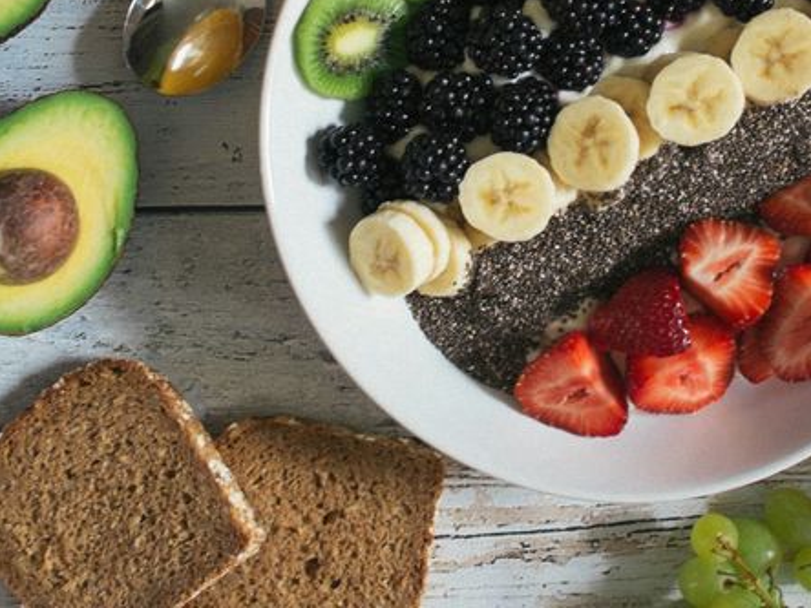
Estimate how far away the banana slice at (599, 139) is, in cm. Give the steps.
Edge pixels: (593, 94), (593, 195)
Physical size ≈ 3.1 cm
Apparent size = 195 − 94 = 101 px
Focal length ≈ 2290 px
Depth = focal length × physical size / apparent size = 2290 × 3.1 / 101 = 70.3 cm
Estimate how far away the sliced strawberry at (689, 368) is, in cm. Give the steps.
Edge pixels: (627, 365), (735, 366)
Physical size ≈ 3.4 cm
Apparent size = √((735 − 627)² + (366 − 365)²) = 108 px
Depth = focal length × physical size / apparent size = 2290 × 3.4 / 108 = 72.1 cm
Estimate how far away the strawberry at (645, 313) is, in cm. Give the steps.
Edge pixels: (589, 318), (688, 318)
Physical size ≈ 3.0 cm
Apparent size = 688 − 589 = 99 px
Depth = focal length × physical size / apparent size = 2290 × 3.0 / 99 = 69.4 cm
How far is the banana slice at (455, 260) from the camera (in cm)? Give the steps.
Edge pixels: (452, 223), (423, 296)
Physical size ≈ 2.5 cm
Apparent size = √((452 − 423)² + (296 − 223)²) = 79 px
Depth = focal length × physical size / apparent size = 2290 × 2.5 / 79 = 72.5 cm
